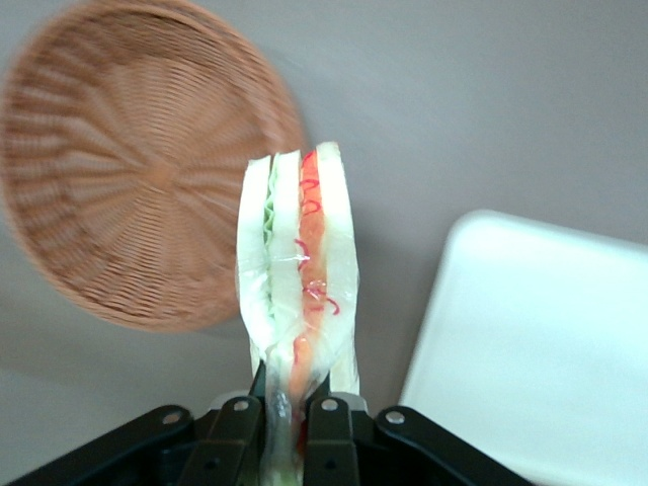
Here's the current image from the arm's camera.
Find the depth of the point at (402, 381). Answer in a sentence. From the viewpoint of this photo, the point at (402, 381) is 42.3 cm away.
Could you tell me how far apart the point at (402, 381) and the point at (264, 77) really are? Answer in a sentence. Measured in 3D, the distance from the point at (402, 381) to the point at (264, 77) is 32.9 cm.
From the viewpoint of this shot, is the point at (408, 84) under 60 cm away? Yes.
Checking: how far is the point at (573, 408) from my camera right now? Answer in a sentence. Measured from the camera, the point at (573, 408) is 41.0 cm away.
